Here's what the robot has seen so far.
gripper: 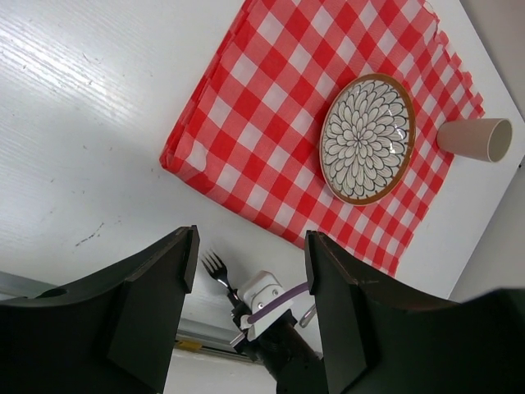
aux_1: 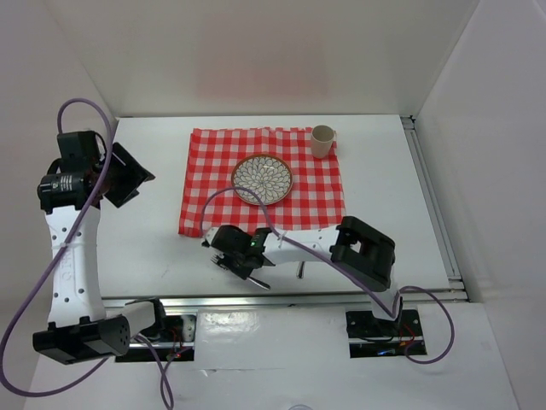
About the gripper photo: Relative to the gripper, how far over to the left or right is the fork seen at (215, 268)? Left 6.4 cm.
